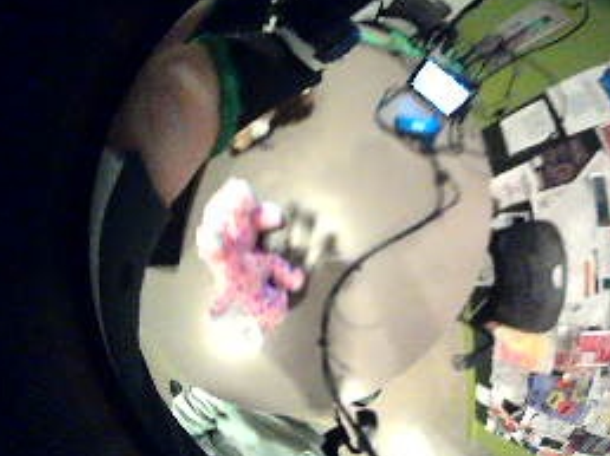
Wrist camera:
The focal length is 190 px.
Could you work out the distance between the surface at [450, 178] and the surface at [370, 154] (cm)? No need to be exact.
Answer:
16 cm.
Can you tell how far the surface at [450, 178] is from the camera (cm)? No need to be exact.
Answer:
27 cm.
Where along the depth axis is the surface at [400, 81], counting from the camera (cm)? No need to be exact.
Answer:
30 cm.
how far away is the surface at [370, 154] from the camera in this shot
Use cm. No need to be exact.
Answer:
28 cm.
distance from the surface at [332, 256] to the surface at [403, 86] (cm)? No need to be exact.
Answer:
37 cm.
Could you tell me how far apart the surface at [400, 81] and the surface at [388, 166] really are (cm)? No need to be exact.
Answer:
22 cm.
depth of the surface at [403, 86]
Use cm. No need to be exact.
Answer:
30 cm.
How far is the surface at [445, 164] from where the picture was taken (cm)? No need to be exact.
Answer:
28 cm.
